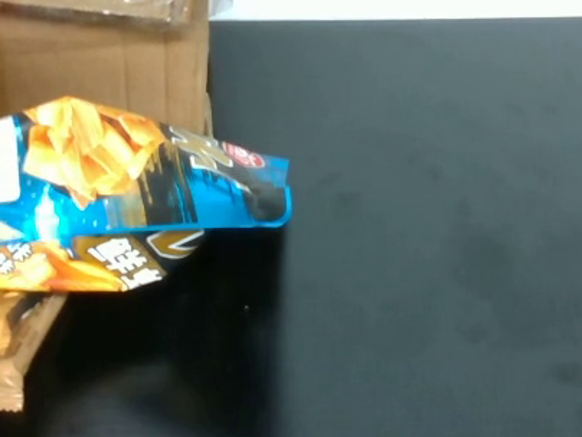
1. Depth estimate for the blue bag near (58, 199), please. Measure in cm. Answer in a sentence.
From where the picture was taken, the blue bag near (58, 199) is about 36.6 cm away.
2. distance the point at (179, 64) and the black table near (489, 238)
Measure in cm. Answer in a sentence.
Taking depth into account, the point at (179, 64) and the black table near (489, 238) are 17.7 cm apart.
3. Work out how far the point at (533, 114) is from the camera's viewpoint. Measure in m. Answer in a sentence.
The point at (533, 114) is at a depth of 0.530 m.
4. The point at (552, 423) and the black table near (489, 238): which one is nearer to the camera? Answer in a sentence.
The point at (552, 423) and the black table near (489, 238) differ in depth, and the closer of them is the point at (552, 423).
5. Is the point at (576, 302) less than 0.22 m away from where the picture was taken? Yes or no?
No.
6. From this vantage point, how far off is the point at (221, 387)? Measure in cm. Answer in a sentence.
The point at (221, 387) has a depth from the camera of 36.6 cm.
